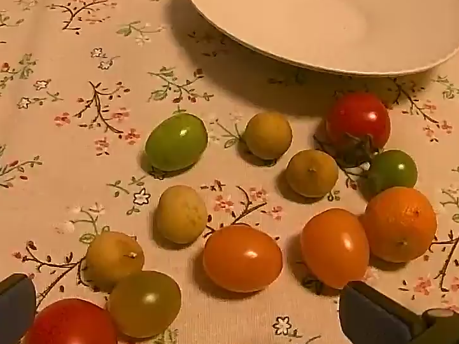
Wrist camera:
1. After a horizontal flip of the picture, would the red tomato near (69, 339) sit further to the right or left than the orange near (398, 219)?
Right
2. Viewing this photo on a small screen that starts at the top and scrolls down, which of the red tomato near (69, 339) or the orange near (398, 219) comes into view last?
The red tomato
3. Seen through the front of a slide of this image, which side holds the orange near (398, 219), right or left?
Right
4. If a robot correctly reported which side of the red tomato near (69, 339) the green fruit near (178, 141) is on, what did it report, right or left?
Right
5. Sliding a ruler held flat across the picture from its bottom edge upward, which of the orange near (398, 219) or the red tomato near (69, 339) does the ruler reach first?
The red tomato
